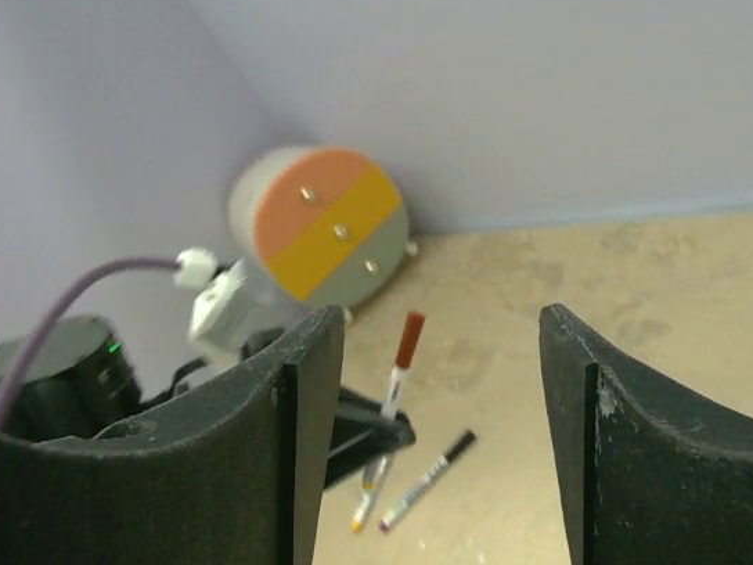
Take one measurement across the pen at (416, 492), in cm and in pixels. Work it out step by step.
Actual size ≈ 14.1 cm
Edge pixels: (382, 530), (472, 433)
Apparent size = √((472 − 382)² + (530 − 433)²) = 132 px
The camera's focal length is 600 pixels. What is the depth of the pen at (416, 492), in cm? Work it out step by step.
Depth = focal length × actual size / apparent size = 600 × 14.1 / 132 = 64.1 cm
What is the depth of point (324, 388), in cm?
12.3
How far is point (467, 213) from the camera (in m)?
0.980
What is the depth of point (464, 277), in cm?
89.8
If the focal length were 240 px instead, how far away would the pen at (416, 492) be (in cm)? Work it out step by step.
Depth = focal length × actual size / apparent size = 240 × 14.1 / 132 = 25.6 cm
